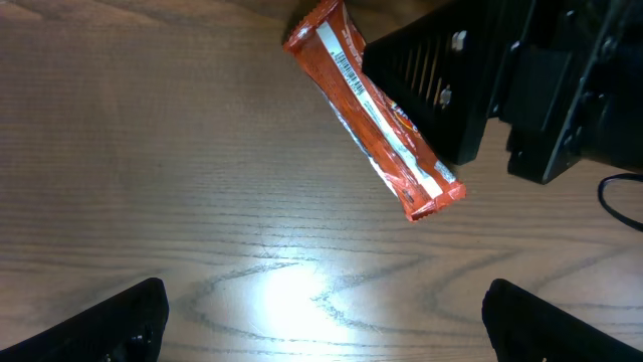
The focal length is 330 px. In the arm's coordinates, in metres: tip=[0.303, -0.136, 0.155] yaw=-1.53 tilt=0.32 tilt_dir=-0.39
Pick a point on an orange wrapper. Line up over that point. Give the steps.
Orange wrapper: pixel (327, 44)
Where the gripper would land: (294, 189)
Error right in the image ≈ 0.021 m
Error up in the image ≈ 0.104 m
Image right, in the arm's axes = (cos(yaw), sin(yaw)) = (cos(-1.53), sin(-1.53)) = (0.041, -0.999)
Image up, in the arm's axes = (-sin(yaw), cos(yaw)) = (0.999, 0.041)
Move = error right * image right + error up * image up = 0.021 * (0.041, -0.999) + 0.104 * (0.999, 0.041) = (0.105, -0.017) m
New position = tip + move = (0.303, -0.136) + (0.105, -0.017) = (0.408, -0.153) m
Length of the move = sqrt(0.105^2 + (-0.017)^2) = 0.106 m
Lined up before moving (within 0.02 m)? 0.106 >= 0.02, so no
